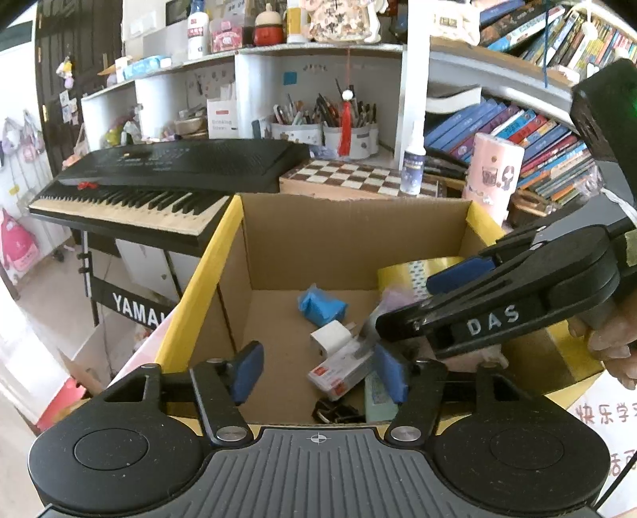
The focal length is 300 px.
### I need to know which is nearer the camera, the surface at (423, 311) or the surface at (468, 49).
the surface at (423, 311)

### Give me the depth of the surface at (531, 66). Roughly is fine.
around 34 cm

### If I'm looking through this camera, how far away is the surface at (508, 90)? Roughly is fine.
around 40 cm

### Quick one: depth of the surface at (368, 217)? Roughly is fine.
around 27 cm

